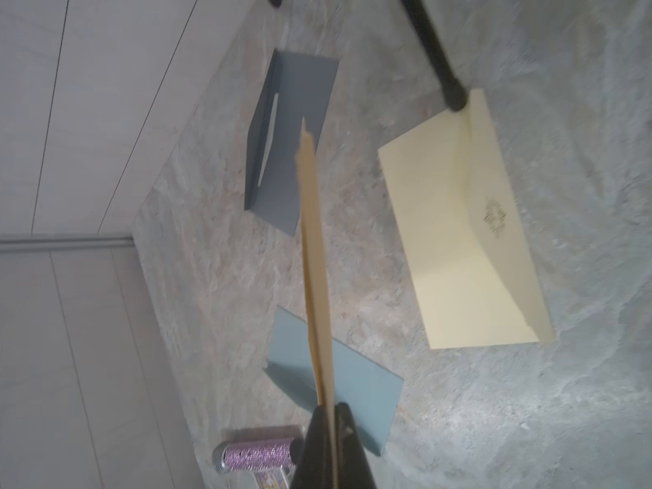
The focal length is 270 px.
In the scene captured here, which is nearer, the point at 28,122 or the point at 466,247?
the point at 466,247

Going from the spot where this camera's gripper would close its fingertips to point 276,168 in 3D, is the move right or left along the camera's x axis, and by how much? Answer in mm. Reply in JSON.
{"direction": "left", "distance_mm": 80}

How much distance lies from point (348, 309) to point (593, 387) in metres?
0.247

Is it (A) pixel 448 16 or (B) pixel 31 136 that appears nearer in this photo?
(A) pixel 448 16

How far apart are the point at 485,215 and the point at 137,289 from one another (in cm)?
86.3

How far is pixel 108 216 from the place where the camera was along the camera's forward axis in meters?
0.714

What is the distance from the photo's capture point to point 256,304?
19.08 inches

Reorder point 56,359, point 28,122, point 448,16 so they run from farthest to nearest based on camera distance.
1. point 56,359
2. point 28,122
3. point 448,16

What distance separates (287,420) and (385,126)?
0.446m

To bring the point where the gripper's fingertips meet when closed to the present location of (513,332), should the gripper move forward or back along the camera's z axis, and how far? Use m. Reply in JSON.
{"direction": "forward", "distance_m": 0.162}

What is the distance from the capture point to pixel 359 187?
1.138 feet

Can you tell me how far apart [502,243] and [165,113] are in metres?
0.587

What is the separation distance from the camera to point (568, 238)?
0.749 ft

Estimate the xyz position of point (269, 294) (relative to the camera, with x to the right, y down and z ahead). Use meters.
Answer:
(-0.096, 0.080, 0.461)

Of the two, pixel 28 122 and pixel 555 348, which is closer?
pixel 555 348

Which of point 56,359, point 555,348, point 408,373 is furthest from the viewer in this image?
point 56,359

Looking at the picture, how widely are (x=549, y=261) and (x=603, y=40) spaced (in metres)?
0.159

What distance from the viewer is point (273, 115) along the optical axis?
428 millimetres

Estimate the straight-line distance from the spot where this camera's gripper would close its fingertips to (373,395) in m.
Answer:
0.297

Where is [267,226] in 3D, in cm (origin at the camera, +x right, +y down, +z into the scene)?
(-9.7, -2.6, 45.3)

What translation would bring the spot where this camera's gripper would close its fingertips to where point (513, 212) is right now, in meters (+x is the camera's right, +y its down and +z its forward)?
(0.171, -0.082, 0.159)

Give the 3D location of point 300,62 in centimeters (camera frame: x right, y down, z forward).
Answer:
(-3.4, -23.1, 38.9)

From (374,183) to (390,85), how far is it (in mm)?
101

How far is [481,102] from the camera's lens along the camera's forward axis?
0.262 m

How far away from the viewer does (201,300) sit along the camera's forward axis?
59.3 centimetres

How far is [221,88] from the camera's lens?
1.624 ft

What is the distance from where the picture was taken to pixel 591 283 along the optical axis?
0.221 meters
